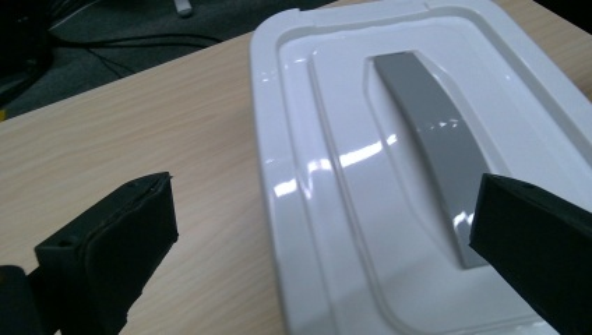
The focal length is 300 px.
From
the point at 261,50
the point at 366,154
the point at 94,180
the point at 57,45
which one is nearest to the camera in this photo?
the point at 366,154

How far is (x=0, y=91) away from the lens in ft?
4.169

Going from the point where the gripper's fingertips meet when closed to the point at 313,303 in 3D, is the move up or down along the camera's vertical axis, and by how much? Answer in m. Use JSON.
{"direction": "down", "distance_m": 0.046}

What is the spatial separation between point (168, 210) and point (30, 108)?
158.3cm

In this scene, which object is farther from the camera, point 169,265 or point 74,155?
point 74,155

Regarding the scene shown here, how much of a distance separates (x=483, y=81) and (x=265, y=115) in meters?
0.136

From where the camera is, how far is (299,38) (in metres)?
0.199

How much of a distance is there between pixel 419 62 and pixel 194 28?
1.507 m

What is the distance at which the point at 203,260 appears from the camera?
25.7 cm

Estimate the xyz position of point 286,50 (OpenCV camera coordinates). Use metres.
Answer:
(-0.006, -0.075, 0.194)

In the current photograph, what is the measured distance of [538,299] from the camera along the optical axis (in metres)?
0.068

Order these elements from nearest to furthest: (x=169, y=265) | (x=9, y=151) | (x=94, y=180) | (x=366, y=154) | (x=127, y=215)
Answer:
(x=127, y=215) → (x=366, y=154) → (x=169, y=265) → (x=94, y=180) → (x=9, y=151)

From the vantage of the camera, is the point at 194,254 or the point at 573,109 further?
the point at 194,254

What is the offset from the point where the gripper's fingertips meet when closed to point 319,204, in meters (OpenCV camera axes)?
(0.001, 0.010, 0.029)

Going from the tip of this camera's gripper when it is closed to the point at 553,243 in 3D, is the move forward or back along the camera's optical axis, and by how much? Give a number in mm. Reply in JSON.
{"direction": "back", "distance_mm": 50}

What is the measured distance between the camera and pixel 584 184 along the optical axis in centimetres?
15.2

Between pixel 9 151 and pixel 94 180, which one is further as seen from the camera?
pixel 9 151

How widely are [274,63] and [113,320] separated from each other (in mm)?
153

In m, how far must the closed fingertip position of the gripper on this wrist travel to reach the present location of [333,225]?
0.032

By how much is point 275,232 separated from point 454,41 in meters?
0.175

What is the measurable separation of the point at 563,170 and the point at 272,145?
152mm

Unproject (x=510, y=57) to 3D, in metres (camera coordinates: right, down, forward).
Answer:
(0.134, -0.069, 0.188)

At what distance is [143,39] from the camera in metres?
1.424

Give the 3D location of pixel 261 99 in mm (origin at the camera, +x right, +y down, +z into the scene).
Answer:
(-19, -37, 165)

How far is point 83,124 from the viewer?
0.339 m

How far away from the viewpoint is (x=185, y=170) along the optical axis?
0.302m

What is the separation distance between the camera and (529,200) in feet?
0.224
